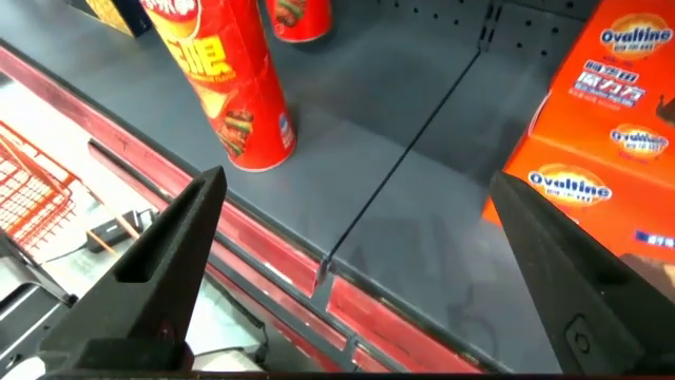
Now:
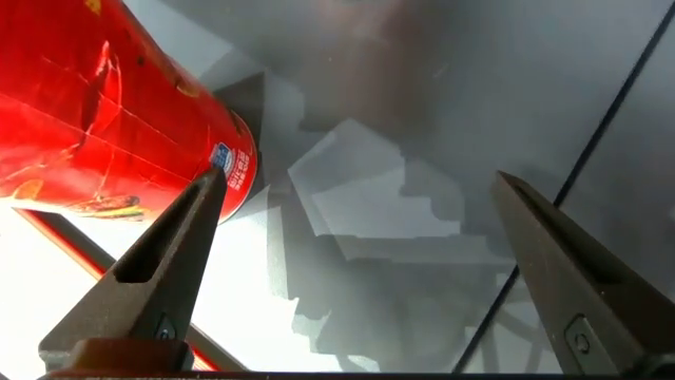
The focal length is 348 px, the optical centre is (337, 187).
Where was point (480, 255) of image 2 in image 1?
[390, 167]
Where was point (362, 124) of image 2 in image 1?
[332, 115]
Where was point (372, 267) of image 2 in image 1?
[335, 173]
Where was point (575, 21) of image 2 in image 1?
[441, 71]
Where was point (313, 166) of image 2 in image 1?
[307, 132]
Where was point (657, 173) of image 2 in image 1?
[480, 131]
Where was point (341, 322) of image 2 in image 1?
[317, 197]
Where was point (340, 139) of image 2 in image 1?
[321, 121]
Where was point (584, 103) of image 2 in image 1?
[445, 104]
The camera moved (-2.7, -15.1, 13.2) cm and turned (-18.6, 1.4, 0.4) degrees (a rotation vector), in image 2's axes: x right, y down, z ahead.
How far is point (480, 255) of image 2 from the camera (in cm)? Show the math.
In image 1: (390, 167)
Lens distortion: small
With the camera's turn undone = (390, 167) rotated by (18.6, -1.4, -0.4) degrees = (384, 47)
Parallax in y = 47 - 255 = -208 px
Pixels from centre = 47 - 187 = -140 px
Depth = (focal length · move down - pixels from centre · move ahead) / parallax = (348 · (-15.1) - (-140) · 13.2) / (-208) = (-5254.8 - (-1848)) / (-208) = -3406.8 / (-208) = 16.4 cm
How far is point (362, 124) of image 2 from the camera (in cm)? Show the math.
In image 1: (332, 115)
Lens distortion: small
With the camera's turn undone = (332, 115) rotated by (18.6, -1.4, -0.4) degrees = (321, -16)
Parallax in y = -16 - 124 = -140 px
Pixels from centre = -16 - 187 = -203 px
Depth = (focal length · move down - pixels from centre · move ahead) / parallax = (348 · (-15.1) - (-203) · 13.2) / (-140) = (-5254.8 - (-2679.6)) / (-140) = -2575.2 / (-140) = 18.4 cm
